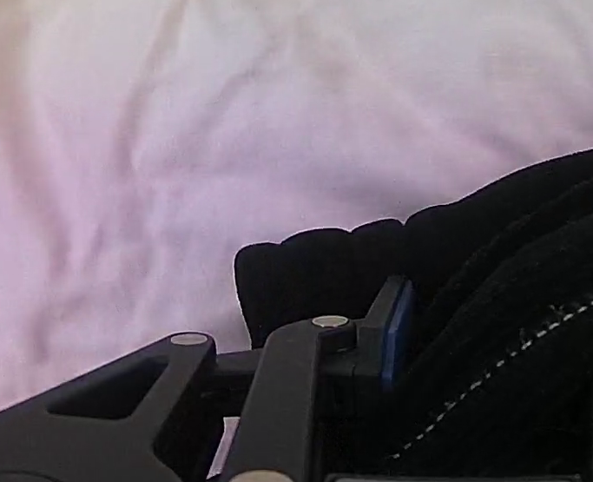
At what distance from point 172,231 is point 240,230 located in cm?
2.9

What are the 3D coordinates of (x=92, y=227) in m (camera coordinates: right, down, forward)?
(-0.075, -0.003, 0.229)

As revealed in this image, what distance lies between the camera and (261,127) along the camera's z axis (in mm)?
212

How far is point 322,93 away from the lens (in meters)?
0.206

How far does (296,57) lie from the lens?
8.57 inches

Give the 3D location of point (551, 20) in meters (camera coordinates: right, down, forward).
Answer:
(0.090, -0.079, 0.209)

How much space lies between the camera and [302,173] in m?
0.200

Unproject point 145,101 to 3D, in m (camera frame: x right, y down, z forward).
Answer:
(-0.058, -0.050, 0.236)

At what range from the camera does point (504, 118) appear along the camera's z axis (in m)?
0.194

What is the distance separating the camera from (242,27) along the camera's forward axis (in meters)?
0.231

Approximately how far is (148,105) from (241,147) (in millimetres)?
47

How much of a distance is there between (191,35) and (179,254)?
0.274 ft

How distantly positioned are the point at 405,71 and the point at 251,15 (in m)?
0.066

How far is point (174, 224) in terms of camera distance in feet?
0.722

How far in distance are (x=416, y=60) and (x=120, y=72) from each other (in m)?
0.116

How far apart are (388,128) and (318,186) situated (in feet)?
0.092

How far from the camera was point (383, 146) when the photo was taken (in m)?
0.193

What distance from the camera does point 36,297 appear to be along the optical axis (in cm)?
22.3
